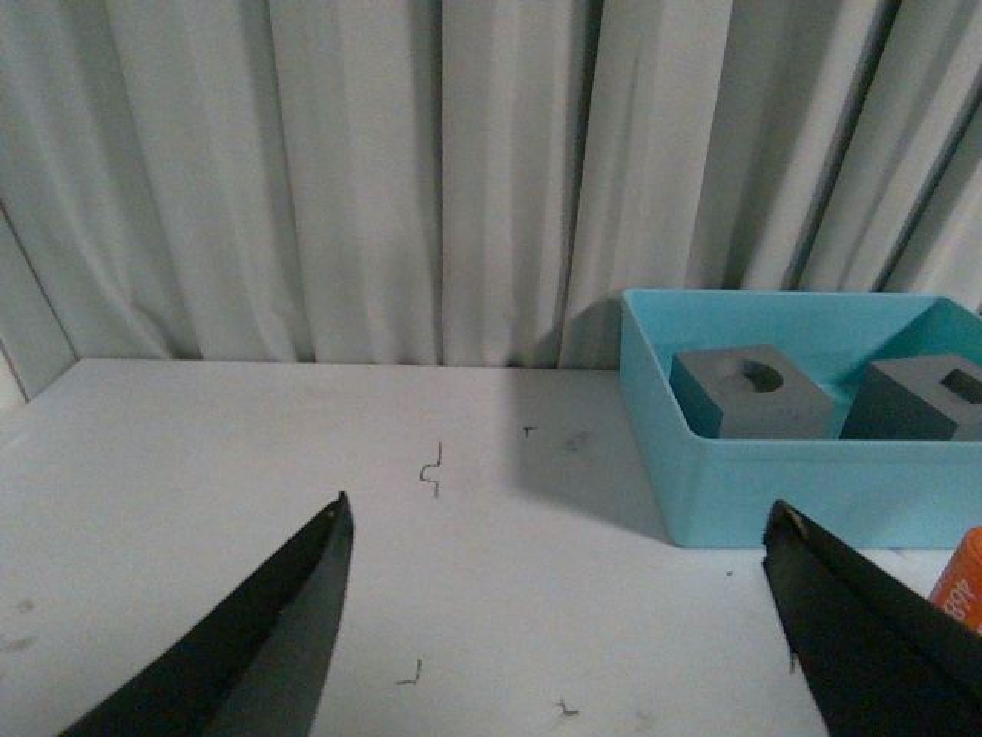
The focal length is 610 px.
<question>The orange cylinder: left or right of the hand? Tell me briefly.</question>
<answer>right</answer>
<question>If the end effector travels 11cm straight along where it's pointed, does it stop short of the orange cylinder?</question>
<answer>yes</answer>
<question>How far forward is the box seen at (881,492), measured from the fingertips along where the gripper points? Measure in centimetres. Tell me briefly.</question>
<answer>Something like 23.3cm.</answer>
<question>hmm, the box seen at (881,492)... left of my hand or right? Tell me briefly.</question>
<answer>Going by the photo, right.</answer>
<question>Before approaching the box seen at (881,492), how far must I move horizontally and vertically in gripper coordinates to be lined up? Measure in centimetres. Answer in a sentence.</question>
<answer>The gripper should go 25.1cm right and 19.8cm down.</answer>
